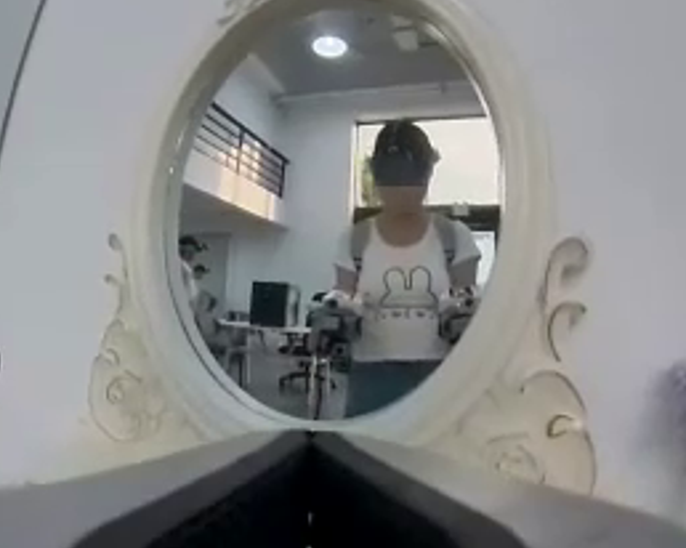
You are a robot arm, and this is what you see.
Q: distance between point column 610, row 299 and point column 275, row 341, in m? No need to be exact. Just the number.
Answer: 0.39
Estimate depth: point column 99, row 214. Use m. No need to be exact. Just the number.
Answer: 0.61
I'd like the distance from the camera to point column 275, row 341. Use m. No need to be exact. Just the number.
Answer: 0.51
